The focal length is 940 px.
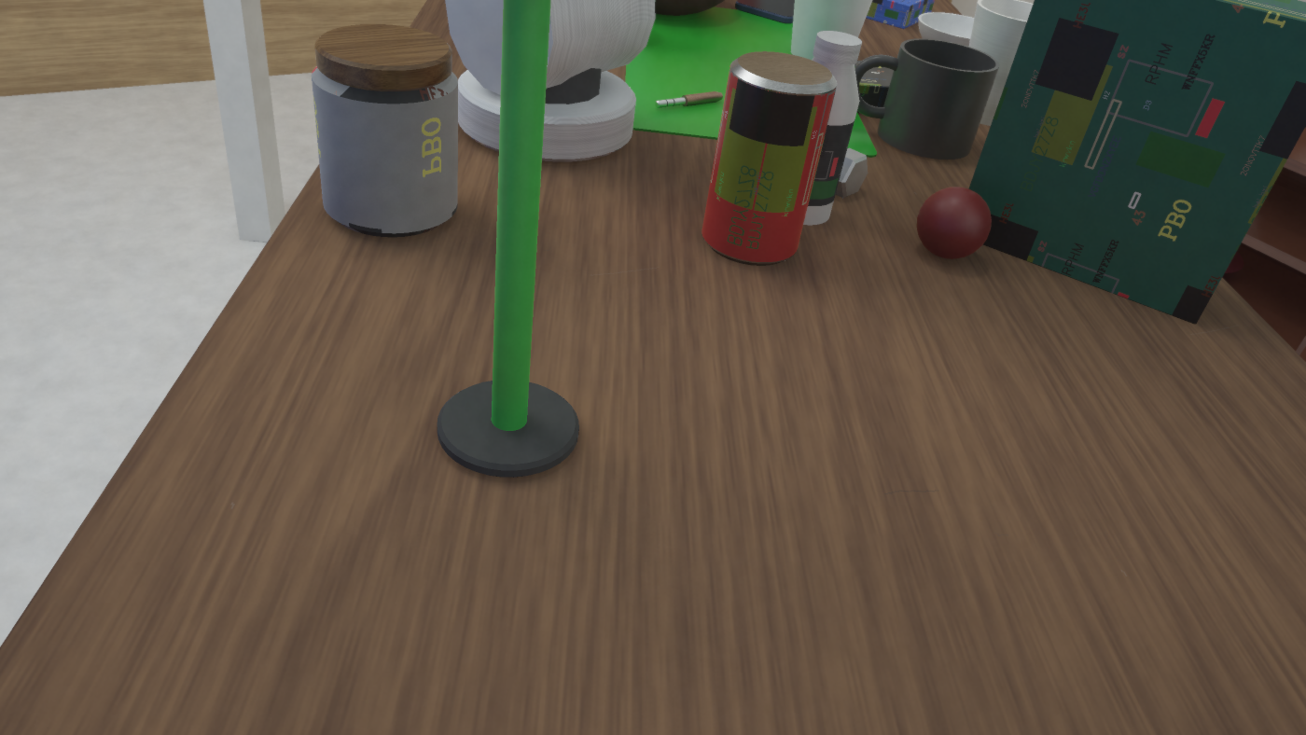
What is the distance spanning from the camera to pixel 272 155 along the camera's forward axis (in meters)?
2.109

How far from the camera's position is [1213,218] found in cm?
59.3

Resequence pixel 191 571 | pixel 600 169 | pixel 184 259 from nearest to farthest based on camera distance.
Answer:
pixel 191 571 → pixel 600 169 → pixel 184 259

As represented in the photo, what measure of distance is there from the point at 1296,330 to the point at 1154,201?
3.932ft

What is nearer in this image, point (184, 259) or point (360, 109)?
point (360, 109)

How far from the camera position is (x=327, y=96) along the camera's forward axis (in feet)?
1.767

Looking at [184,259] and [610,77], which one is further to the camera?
[184,259]

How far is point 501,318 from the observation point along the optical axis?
407 millimetres

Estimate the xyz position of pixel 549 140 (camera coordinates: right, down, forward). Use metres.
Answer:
(-0.076, -0.167, 0.692)

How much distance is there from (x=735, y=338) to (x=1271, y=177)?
34.0cm

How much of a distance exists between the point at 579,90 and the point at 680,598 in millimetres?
450

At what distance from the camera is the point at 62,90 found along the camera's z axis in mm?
2683

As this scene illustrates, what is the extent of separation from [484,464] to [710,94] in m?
0.523

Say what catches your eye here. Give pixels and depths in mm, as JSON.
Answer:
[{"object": "jar", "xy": [386, 129], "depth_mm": 542}, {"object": "can", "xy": [767, 156], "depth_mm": 570}]

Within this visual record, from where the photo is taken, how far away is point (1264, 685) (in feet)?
1.263

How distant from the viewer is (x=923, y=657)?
37.5 cm

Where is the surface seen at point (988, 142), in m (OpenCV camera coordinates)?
(0.233, -0.156, 0.651)

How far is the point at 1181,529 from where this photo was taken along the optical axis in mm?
457
